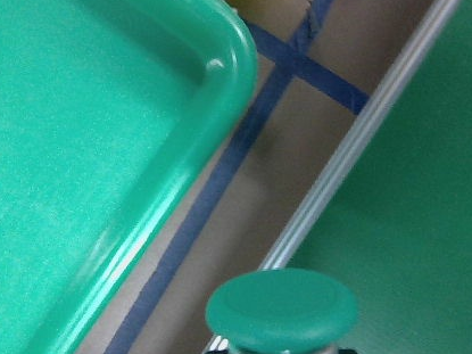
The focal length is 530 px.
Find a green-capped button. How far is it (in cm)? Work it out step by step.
Pixel: (288, 311)
Edges: (206, 315), (356, 308)
Size in pixels = √((356 − 206)² + (315 − 308)²) = 150 px
Real size ≈ 4.0 cm
Distance = focal length × real size / size in pixels = 530 × 4.0 / 150 = 14.1 cm
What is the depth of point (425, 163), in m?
0.179
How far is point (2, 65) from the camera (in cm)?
23.8
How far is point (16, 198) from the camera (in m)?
0.248
